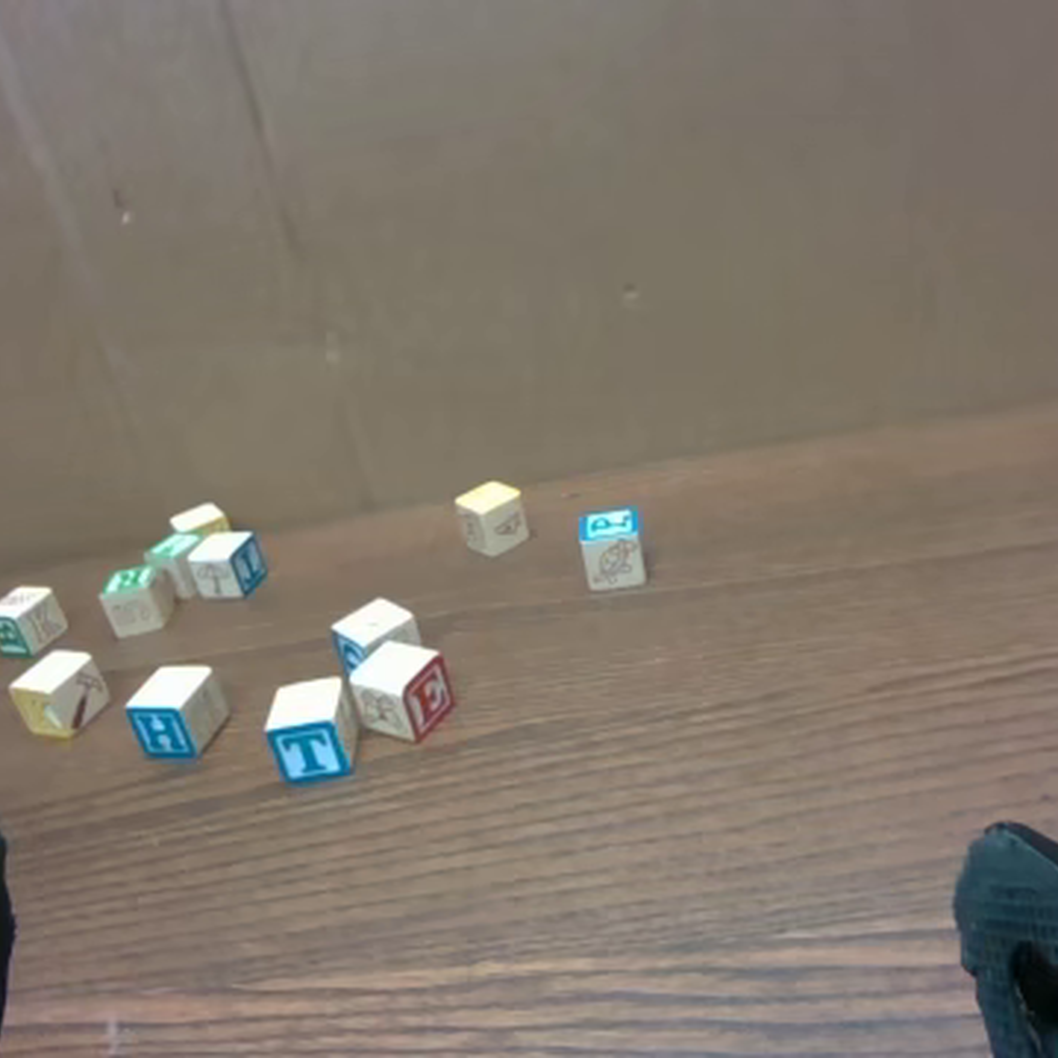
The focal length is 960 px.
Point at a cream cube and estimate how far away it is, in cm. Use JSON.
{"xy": [60, 692], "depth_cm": 46.9}
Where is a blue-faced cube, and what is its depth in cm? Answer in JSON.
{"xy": [310, 721], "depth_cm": 39.4}
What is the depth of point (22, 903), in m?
0.375
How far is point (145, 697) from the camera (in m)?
0.436
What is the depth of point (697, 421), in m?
0.616
